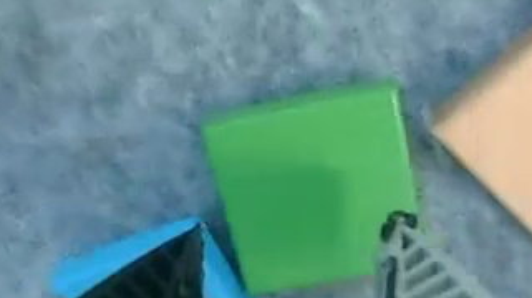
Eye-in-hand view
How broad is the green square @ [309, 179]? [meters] 0.035 m
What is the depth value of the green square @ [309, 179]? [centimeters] 13.4 cm
